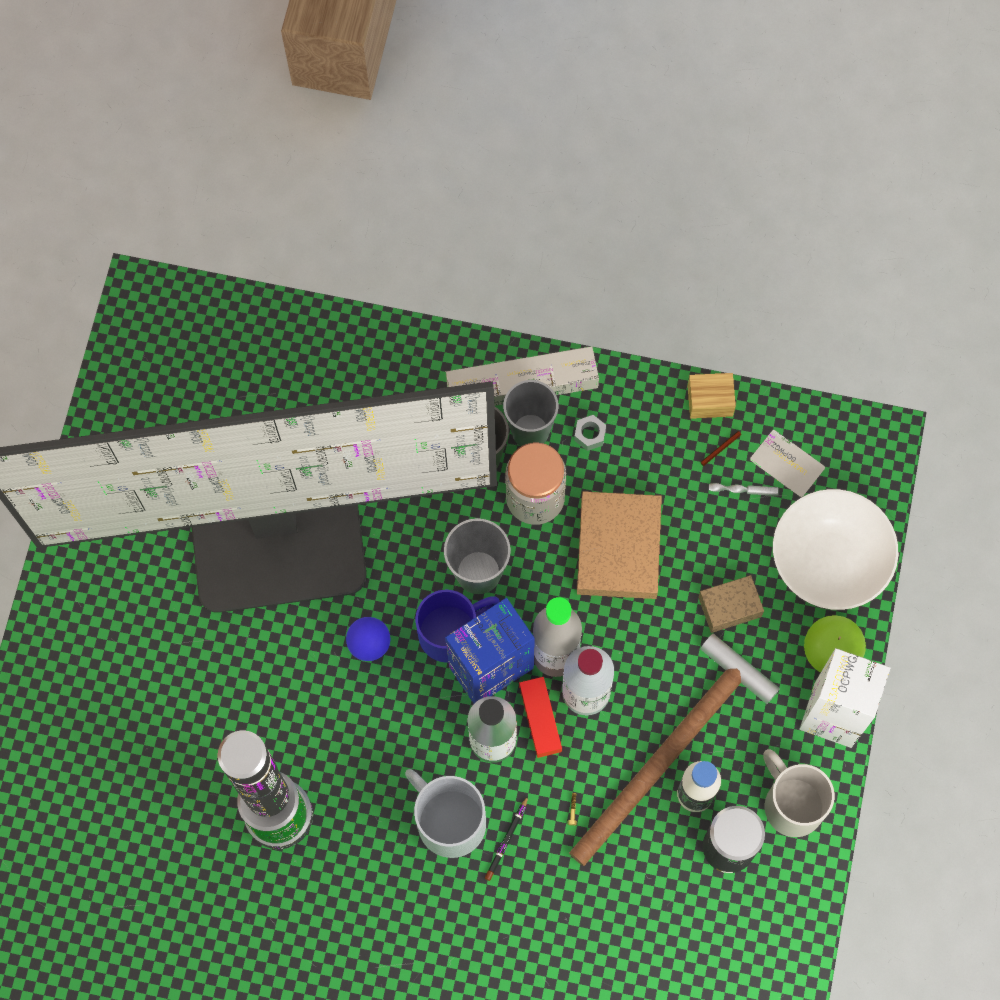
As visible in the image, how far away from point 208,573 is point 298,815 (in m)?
0.374

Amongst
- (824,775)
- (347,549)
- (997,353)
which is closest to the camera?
(824,775)

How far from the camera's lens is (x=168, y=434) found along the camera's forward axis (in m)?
2.426

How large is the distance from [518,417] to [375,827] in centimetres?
57.3

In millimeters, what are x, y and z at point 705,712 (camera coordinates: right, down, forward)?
(261, 270, 2788)

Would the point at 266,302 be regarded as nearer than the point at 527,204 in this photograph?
Yes

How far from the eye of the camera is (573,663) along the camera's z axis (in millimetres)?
2687

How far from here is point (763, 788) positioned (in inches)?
109.58

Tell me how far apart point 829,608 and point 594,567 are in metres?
0.305

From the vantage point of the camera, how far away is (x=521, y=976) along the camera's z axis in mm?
2717

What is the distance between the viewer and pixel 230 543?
2.875 meters

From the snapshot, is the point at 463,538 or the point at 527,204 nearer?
the point at 463,538

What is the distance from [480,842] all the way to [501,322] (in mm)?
1339

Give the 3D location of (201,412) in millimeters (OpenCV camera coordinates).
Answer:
(-399, -117, 2940)

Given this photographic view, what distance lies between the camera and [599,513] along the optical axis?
9.384 feet

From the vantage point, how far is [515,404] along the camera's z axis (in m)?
2.882

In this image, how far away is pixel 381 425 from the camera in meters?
2.495
